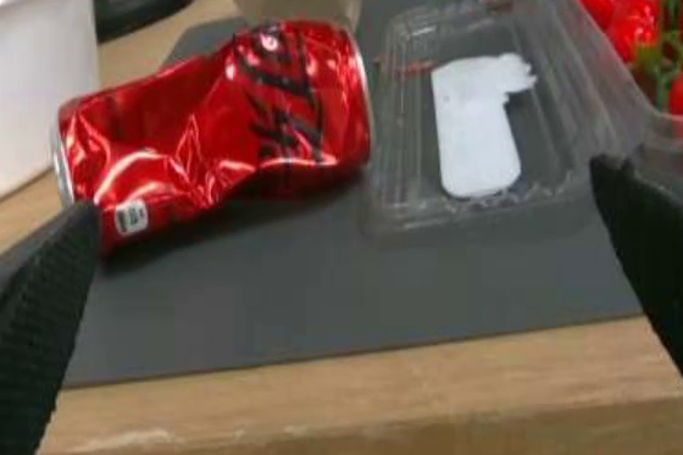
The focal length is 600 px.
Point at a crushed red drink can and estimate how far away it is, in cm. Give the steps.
Location: (218, 123)
Endpoints: (60, 177), (364, 80)
Size in pixels = sqrt((364 - 60)^2 + (177 - 80)^2) = 319 px
Actual size: about 13.3 cm
Depth = focal length * actual size / size in pixels = 600 * 13.3 / 319 = 25.0 cm
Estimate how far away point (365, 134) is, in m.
0.266
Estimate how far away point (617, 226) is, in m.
0.111
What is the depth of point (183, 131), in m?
0.268
